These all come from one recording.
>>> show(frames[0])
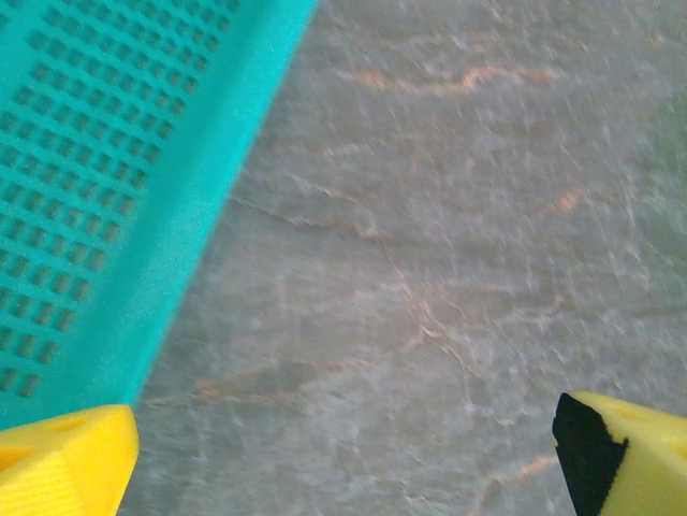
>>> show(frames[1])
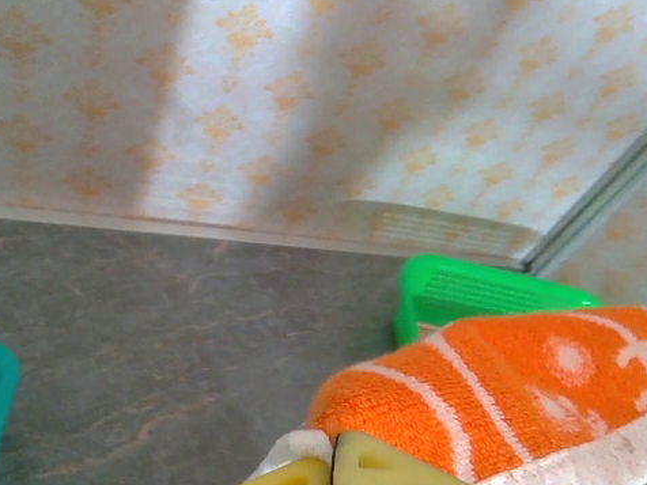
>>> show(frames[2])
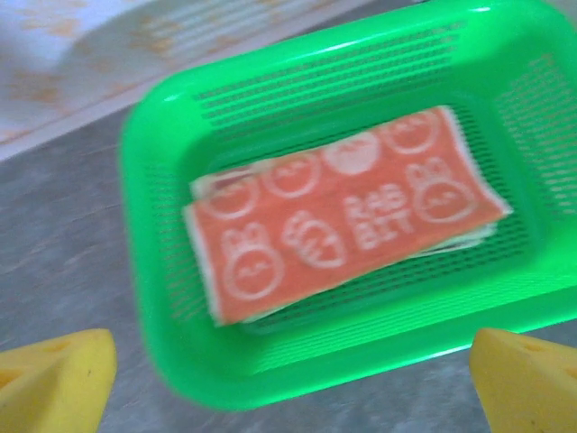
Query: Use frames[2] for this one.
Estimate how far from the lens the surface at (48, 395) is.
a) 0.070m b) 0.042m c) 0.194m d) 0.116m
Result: a
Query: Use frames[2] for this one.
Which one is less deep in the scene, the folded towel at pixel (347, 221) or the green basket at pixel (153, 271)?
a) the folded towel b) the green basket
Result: b
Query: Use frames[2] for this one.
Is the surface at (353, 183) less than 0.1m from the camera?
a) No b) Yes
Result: a
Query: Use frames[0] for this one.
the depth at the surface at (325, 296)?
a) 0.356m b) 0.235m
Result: b
